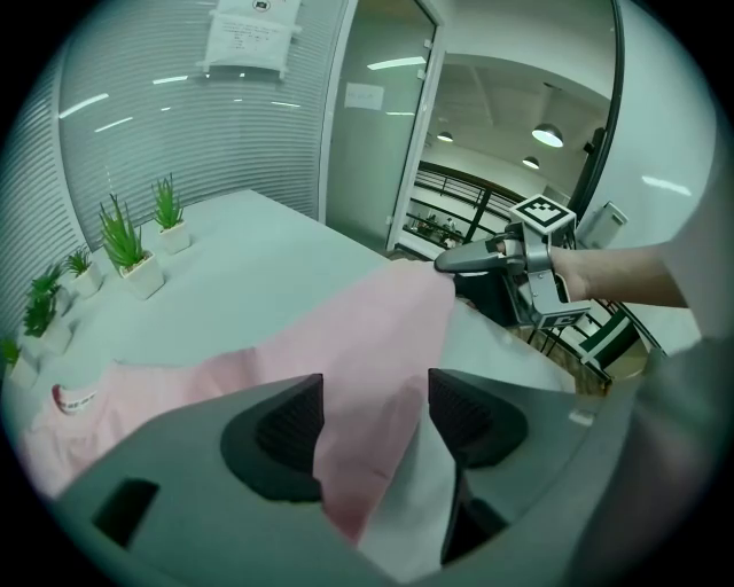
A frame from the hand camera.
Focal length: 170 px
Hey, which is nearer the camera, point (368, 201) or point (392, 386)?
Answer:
The nearer one is point (392, 386).
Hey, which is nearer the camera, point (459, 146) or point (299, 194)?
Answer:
The nearer one is point (299, 194).
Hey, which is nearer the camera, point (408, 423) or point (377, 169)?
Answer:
The nearer one is point (408, 423).
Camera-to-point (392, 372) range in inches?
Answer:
5.4 inches.
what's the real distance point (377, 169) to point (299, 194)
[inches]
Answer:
Best guess: 31.0 inches.
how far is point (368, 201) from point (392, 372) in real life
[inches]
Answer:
The distance is about 59.6 inches.
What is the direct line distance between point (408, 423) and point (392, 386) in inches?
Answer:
I get 1.2 inches.
